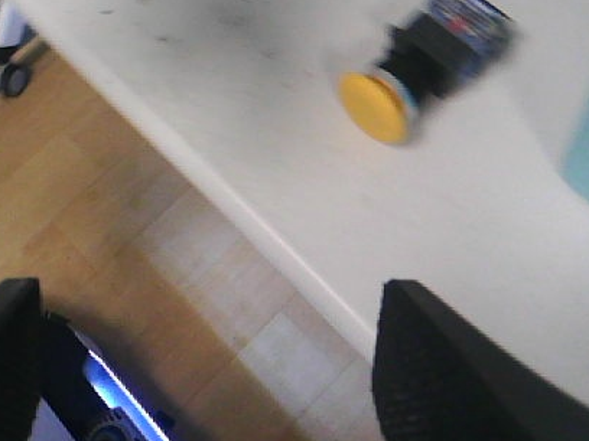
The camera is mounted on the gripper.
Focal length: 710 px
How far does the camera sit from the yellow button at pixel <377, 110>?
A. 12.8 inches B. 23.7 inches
A. 12.8 inches
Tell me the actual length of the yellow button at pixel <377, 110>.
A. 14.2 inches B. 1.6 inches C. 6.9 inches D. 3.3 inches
B. 1.6 inches
